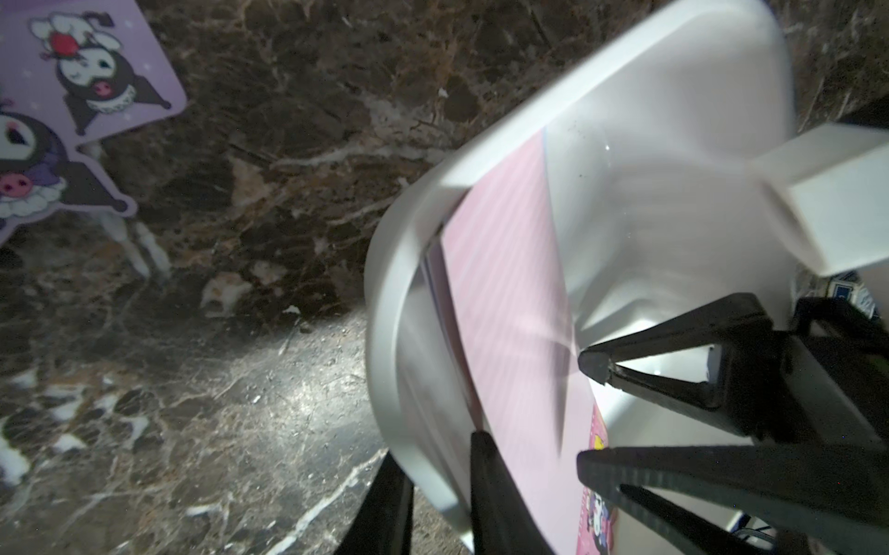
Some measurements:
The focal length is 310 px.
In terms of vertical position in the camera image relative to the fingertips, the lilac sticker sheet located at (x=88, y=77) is further up.
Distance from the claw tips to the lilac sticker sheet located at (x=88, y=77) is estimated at 5.4 inches.
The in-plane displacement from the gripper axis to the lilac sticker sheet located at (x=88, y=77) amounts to 3.7 inches to the left and 3.7 inches up.
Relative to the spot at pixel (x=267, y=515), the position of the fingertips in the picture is higher.
